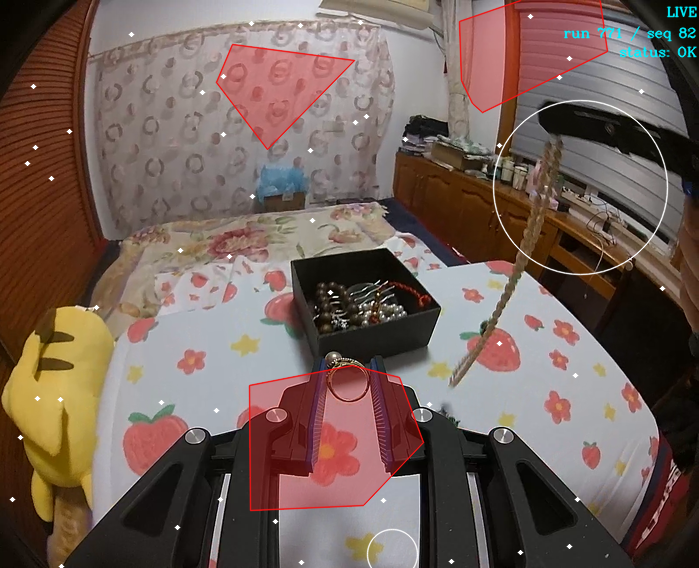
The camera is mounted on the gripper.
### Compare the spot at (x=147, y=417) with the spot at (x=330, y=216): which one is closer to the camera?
the spot at (x=147, y=417)

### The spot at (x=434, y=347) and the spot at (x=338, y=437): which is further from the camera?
the spot at (x=434, y=347)

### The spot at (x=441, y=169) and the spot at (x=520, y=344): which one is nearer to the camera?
the spot at (x=520, y=344)

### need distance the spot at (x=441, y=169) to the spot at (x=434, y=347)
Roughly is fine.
175 cm

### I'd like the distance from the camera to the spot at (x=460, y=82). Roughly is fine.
147 cm

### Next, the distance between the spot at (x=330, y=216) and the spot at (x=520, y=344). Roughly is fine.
114 cm

